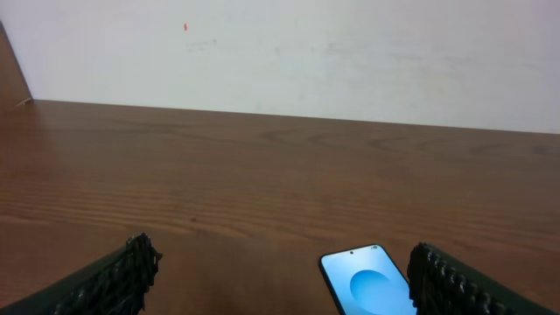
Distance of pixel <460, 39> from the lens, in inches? Close to 21.1 in.
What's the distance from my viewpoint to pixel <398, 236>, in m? About 0.334 m from the camera.
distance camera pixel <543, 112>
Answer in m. 0.610 m, roughly.
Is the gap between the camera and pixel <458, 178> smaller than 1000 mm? yes
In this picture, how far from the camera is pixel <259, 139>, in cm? That's 51.8 cm.
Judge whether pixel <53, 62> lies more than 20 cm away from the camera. yes
